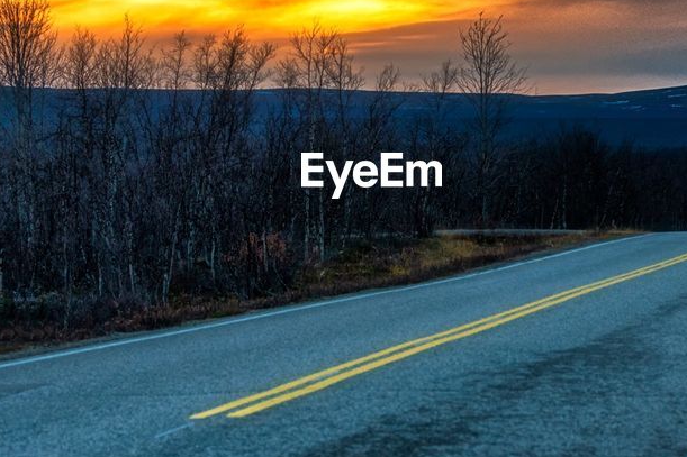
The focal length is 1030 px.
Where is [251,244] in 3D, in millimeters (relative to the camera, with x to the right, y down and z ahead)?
(-2226, 372, 26081)

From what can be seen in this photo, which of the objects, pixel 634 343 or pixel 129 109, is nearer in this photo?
pixel 634 343

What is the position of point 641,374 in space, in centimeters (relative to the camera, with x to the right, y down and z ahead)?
(294, 145, 1003)

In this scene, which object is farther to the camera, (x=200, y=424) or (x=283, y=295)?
(x=283, y=295)

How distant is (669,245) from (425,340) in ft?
61.5

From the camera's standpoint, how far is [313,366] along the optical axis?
1072 cm

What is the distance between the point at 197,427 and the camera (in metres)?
8.05

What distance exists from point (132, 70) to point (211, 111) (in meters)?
20.9

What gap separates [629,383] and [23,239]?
108 ft

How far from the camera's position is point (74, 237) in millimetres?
31215

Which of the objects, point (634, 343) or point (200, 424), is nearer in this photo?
point (200, 424)

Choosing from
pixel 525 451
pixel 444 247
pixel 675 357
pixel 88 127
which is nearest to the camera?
pixel 525 451

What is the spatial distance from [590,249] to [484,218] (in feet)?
85.2

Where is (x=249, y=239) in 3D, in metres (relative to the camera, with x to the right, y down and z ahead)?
(-2.25, 0.26, 25.78)

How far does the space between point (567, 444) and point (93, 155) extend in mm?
25977

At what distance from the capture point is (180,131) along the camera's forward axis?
3179cm

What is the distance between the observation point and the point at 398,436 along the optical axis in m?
7.65

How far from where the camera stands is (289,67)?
205 feet

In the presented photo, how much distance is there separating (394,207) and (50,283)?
15765 millimetres

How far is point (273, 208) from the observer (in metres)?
31.1

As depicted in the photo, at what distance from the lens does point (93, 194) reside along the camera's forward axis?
30.7 metres

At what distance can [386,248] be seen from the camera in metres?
39.0

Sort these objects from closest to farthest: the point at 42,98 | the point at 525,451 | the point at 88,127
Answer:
1. the point at 525,451
2. the point at 88,127
3. the point at 42,98
